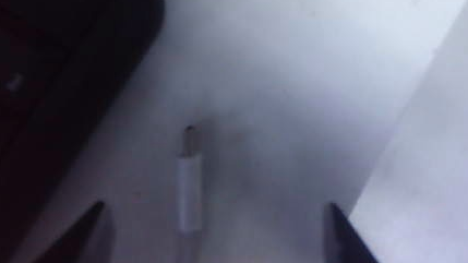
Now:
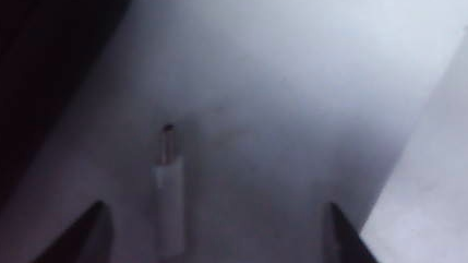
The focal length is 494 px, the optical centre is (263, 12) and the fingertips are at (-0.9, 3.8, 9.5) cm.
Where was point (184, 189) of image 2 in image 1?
[202, 181]
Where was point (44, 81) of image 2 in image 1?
[93, 88]
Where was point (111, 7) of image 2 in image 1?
[147, 30]
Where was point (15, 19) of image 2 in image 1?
[74, 38]
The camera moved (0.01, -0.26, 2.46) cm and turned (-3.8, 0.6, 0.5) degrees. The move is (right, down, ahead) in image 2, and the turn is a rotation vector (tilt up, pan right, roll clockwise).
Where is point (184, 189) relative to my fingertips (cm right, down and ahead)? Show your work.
In image 1: (202, 181)
Lens distortion: small
Corrected for the turn = (202, 181) rotated by (3.8, -0.6, -0.5) degrees = (199, 146)
Shift in y = 146 - 189 = -43 px
Pixels from centre = 146 - 12 = 134 px
Depth = (focal length * move down - pixels from centre * move ahead) / shift = (494 * (-0.26) - 134 * 2.46) / (-43) = (-128.44 - 329.64) / (-43) = -458.08 / (-43) = 10.7 cm
Right of the camera = (x - centre x) * depth / focal length = (184 - 263) * 10.7 / 494 = -1.7 cm
Down from the camera = (y - centre y) * depth / focal length = (189 - 12) * 10.7 / 494 = 3.8 cm
Offset = (right, down, depth) - fingertips = (-1.7, 3.8, 10.7) - (-0.9, 3.8, 9.5) = (-0.8, 0.0, 1.2) cm
Between the fingers? maybe
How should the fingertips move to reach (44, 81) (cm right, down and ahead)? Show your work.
In image 1: (93, 88)
Lens distortion: small
Corrected for the turn = (93, 88) rotated by (3.8, -0.6, -0.5) degrees = (89, 56)
Shift in x = 89 - 44 = 45 px
Pixels from centre = 89 - 263 = -174 px
Depth = (focal length * move right - pixels from centre * move ahead) / shift = (494 * 0.01 - (-174) * 2.46) / 45 = (4.94 - (-428.04)) / 45 = 432.98 / 45 = 9.6 cm
Right of the camera = (x - centre x) * depth / focal length = (44 - 263) * 9.6 / 494 = -4.3 cm
Down from the camera = (y - centre y) * depth / focal length = (81 - 12) * 9.6 / 494 = 1.3 cm
Offset = (right, down, depth) - fingertips = (-4.3, 1.3, 9.6) - (-0.9, 3.8, 9.5) = (-3.4, -2.5, 0.1) cm
Between the fingers? no
